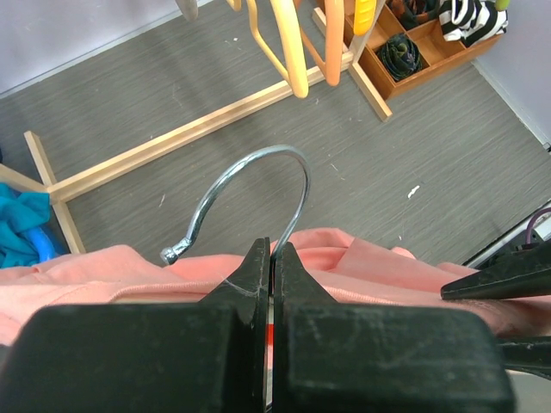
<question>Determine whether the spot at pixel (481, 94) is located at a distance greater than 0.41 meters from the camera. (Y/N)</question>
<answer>Y</answer>
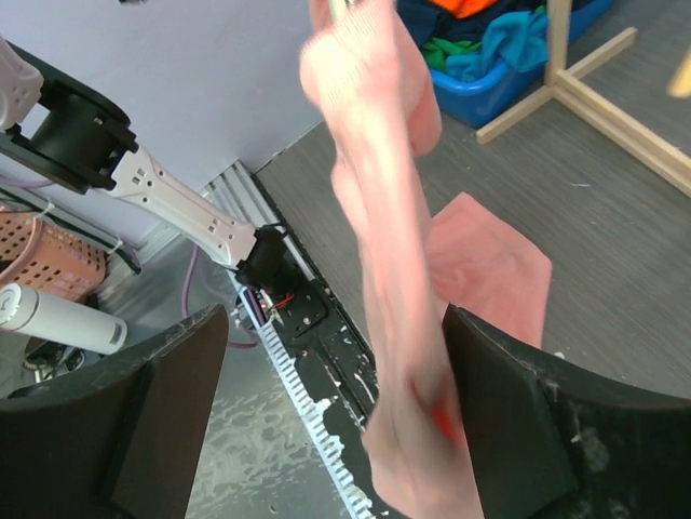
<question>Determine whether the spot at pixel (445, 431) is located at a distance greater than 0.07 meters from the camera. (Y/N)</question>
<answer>Y</answer>
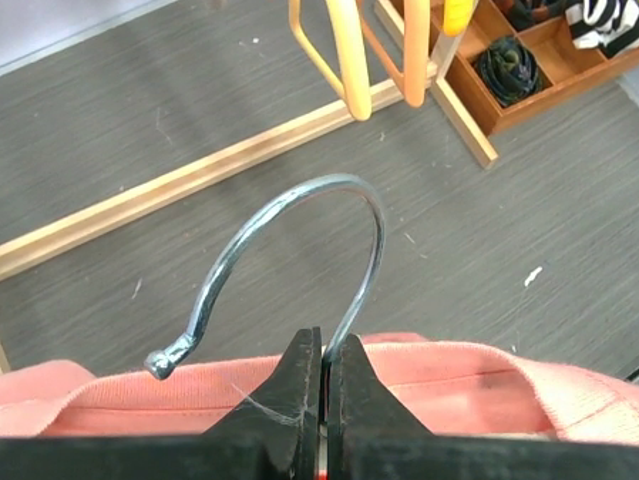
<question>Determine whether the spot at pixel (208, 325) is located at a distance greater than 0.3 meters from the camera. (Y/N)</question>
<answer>Y</answer>
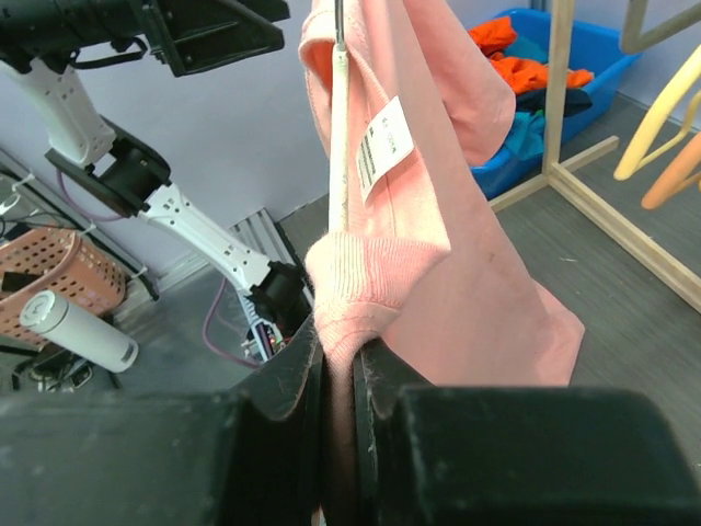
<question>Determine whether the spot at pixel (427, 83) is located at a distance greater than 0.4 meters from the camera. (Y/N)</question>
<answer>N</answer>
